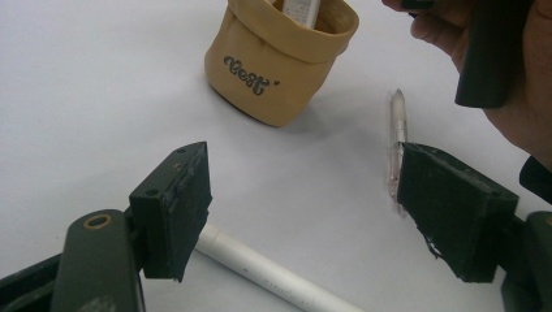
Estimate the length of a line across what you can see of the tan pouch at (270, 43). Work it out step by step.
True span ~ 7.2 cm
Edge pixels: (224, 17), (327, 76)
Apparent span = sqrt((327 - 224)**2 + (76 - 17)**2) = 119 px
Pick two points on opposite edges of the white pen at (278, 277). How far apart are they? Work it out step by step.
True span ~ 1.2 cm
Edge pixels: (271, 291), (284, 268)
Apparent span = sqrt((284 - 271)**2 + (291 - 268)**2) = 26 px
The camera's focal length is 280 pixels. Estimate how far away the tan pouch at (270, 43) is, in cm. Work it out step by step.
Depth = focal length * true span / apparent span = 280 * 7.2 / 119 = 16.9 cm
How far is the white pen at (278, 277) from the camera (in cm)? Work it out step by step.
Depth = focal length * true span / apparent span = 280 * 1.2 / 26 = 12.9 cm
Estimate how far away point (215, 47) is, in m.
0.182
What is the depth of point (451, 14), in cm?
17.6
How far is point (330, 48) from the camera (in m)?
0.156
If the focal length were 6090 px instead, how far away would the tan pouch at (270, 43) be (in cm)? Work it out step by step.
Depth = focal length * true span / apparent span = 6090 * 7.2 / 119 = 368.5 cm
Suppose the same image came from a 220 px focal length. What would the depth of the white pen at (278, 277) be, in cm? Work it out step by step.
Depth = focal length * true span / apparent span = 220 * 1.2 / 26 = 10.2 cm
